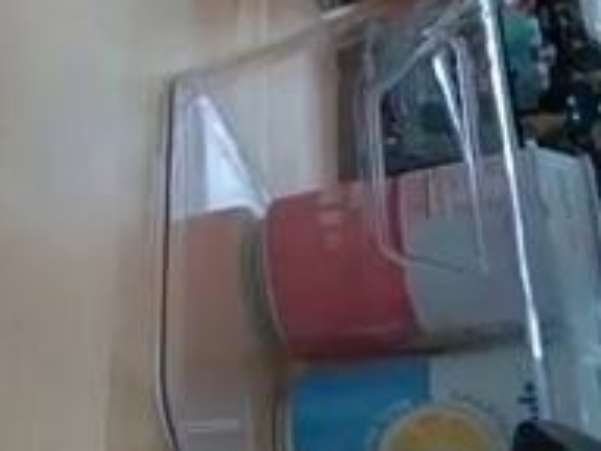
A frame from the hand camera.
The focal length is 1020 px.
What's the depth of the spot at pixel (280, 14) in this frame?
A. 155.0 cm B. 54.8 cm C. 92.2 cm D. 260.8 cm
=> B
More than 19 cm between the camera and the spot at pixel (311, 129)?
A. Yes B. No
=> A
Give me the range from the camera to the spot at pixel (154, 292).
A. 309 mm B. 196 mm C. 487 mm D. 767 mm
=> A
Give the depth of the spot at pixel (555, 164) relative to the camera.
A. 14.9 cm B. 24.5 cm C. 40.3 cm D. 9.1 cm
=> C
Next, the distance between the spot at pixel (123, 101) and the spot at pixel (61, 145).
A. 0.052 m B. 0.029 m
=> A
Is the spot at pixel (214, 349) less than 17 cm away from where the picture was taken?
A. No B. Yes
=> A
